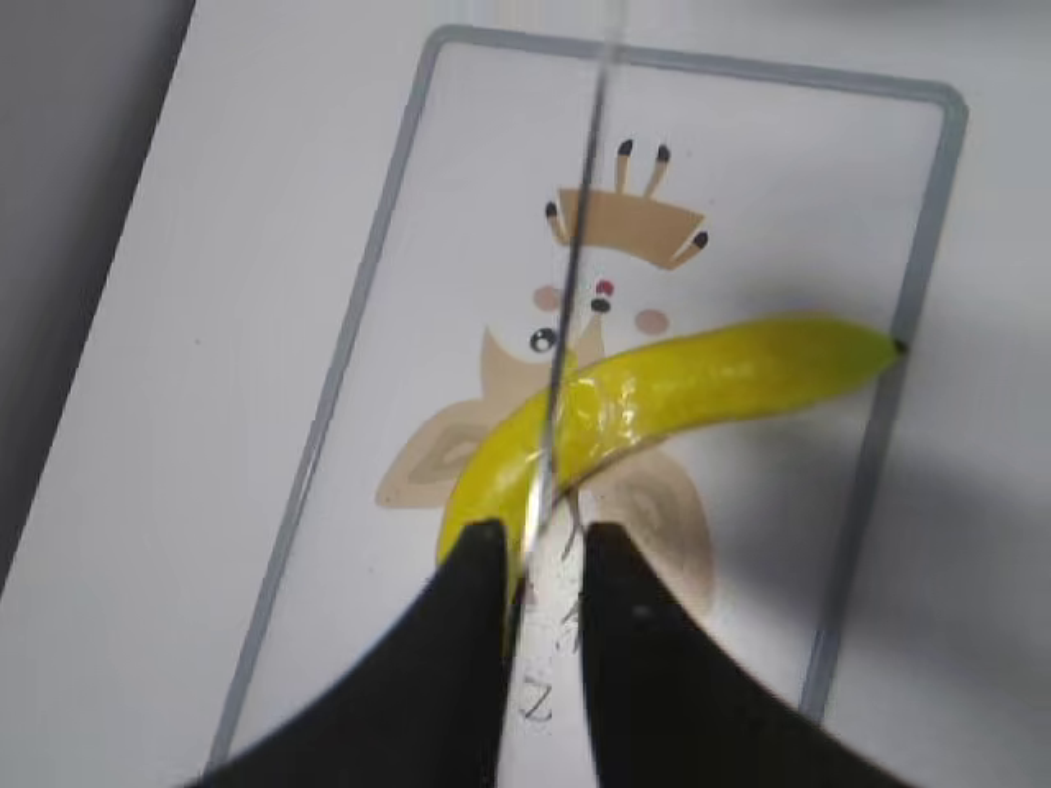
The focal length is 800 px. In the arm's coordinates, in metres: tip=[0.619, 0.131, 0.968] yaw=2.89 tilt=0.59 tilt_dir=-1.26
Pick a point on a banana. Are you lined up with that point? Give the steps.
Banana: at (706, 378)
Going straight down, the gripper lands at: (710, 526)
Offset right in the image: about 0.005 m
Offset up in the image: about 0.051 m
Image right, in the arm's axes = (cos(yaw), sin(yaw)) = (cos(2.89), sin(2.89)) = (-0.969, 0.249)
Image up, in the arm's axes = (-sin(yaw), cos(yaw)) = (-0.249, -0.969)
Move = offset right * image right + offset up * image up = 0.005 * (-0.969, 0.249) + 0.051 * (-0.249, -0.969) = (-0.018, -0.048) m
Target = tip + move = (0.619, 0.131) + (-0.018, -0.048) = (0.601, 0.083) m
Length of the move = sqrt((-0.018)^2 + (-0.048)^2) = 0.051 m
Lined up (within 0.02 m)? 0.051 >= 0.02, so no
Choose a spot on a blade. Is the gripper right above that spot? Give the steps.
Blade: at (583, 215)
Going straight down, the gripper lands at: (710, 526)
Offset right in the image: about -0.047 m
Offset up in the image: about 0.122 m
Image right, in the arm's axes = (cos(yaw), sin(yaw)) = (cos(2.89), sin(2.89)) = (-0.969, 0.249)
Image up, in the arm's axes = (-sin(yaw), cos(yaw)) = (-0.249, -0.969)
Move = offset right * image right + offset up * image up = -0.047 * (-0.969, 0.249) + 0.122 * (-0.249, -0.969) = (0.015, -0.130) m
Target = tip + move = (0.619, 0.131) + (0.015, -0.130) = (0.634, 0.001) m
Length of the move = sqrt(0.015^2 + (-0.130)^2) = 0.131 m
Lined up (within 0.02 m)? 0.131 >= 0.02, so no
